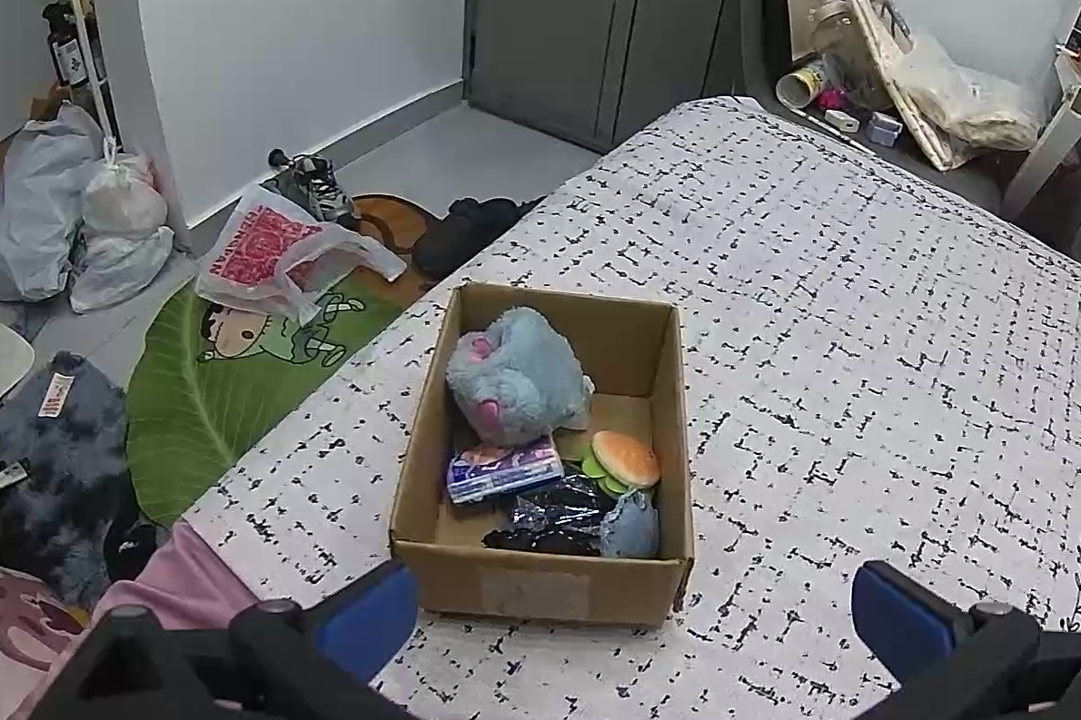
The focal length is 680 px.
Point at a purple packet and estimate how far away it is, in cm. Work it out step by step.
Position in the image: (504, 468)
Endpoints: (445, 482), (562, 463)
Size in pixels = √((562 − 445)² + (482 − 463)²) = 119 px
Actual size ≈ 7.2 cm
Distance = focal length × actual size / size in pixels = 680 × 7.2 / 119 = 41.1 cm
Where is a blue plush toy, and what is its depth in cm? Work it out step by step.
Position in the image: (518, 375)
Endpoints: (462, 415), (574, 352)
Size in pixels = √((574 − 462)² + (415 − 352)²) = 129 px
Actual size ≈ 7.9 cm
Distance = focal length × actual size / size in pixels = 680 × 7.9 / 129 = 41.6 cm
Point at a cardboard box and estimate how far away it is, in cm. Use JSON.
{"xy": [545, 588], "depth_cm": 33.4}
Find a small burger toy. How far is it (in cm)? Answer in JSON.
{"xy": [627, 459], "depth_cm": 41.1}
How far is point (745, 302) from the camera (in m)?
0.592
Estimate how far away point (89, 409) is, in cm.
87.8
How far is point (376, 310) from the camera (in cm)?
111.8
